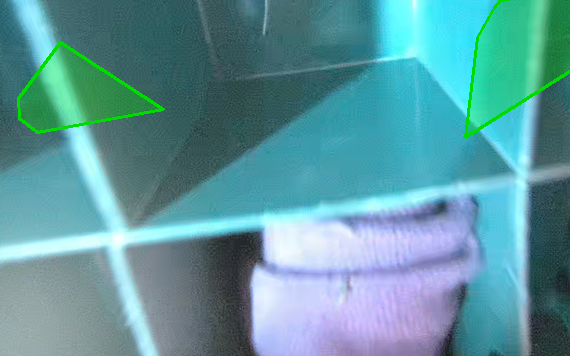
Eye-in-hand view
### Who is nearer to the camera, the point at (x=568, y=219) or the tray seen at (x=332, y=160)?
the tray seen at (x=332, y=160)

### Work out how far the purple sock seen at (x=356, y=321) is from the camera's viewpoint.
7.9 cm

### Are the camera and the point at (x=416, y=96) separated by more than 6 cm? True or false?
true

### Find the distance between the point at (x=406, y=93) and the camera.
8.9 cm

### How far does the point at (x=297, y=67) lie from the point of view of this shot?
11.5 cm

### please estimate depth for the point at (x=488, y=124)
6.6 cm

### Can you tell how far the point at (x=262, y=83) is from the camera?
11.3 cm

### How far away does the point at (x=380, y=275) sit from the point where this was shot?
7.6 cm

